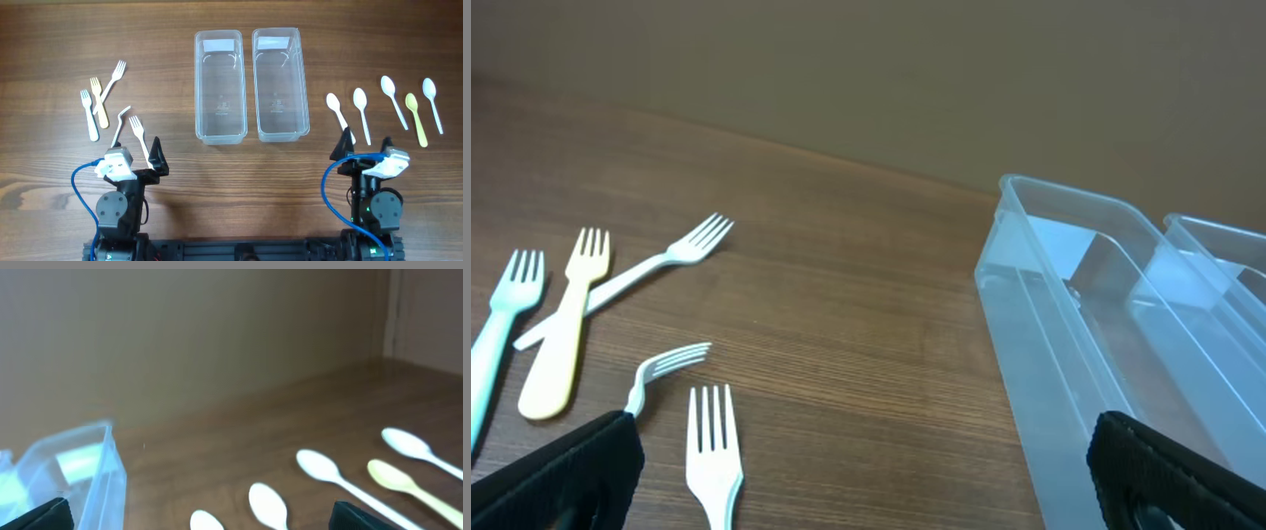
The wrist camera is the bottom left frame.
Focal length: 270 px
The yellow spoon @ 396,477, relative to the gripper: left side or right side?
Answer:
Measured against the claw, the yellow spoon @ 396,477 lies right.
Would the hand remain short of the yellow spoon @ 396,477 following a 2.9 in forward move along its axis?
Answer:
Yes.
